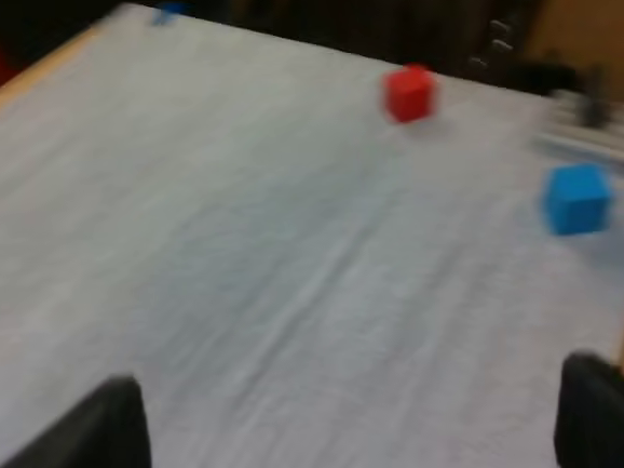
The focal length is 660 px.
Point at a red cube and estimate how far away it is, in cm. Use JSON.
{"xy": [407, 94], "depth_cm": 54.5}
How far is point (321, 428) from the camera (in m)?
0.387
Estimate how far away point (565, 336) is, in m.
0.417
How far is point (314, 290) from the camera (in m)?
0.457
